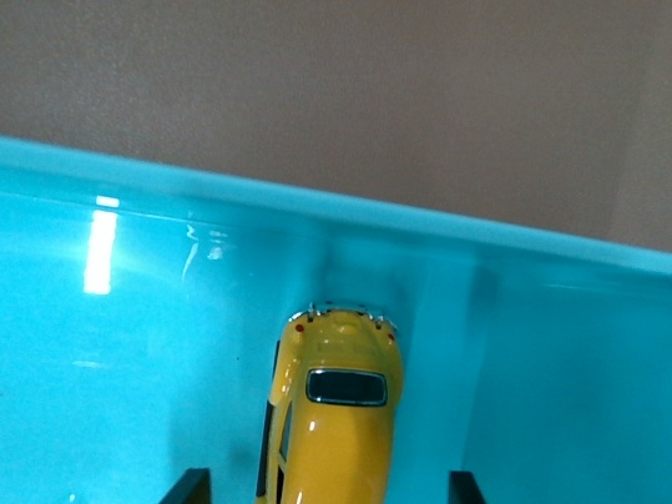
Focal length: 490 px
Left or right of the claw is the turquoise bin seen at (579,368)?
right

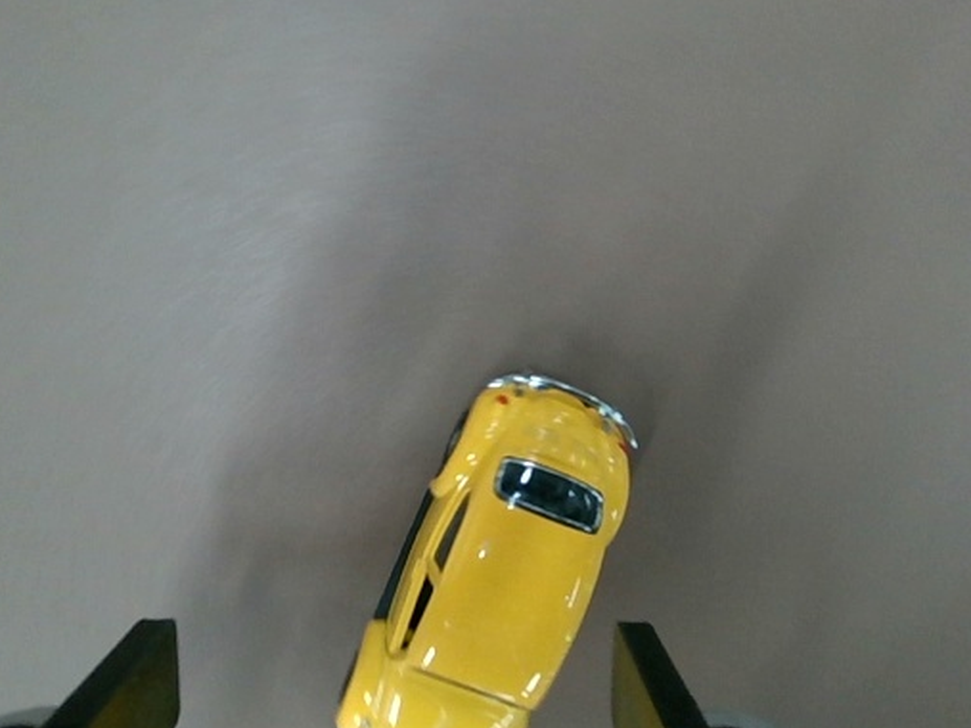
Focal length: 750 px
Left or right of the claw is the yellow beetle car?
right

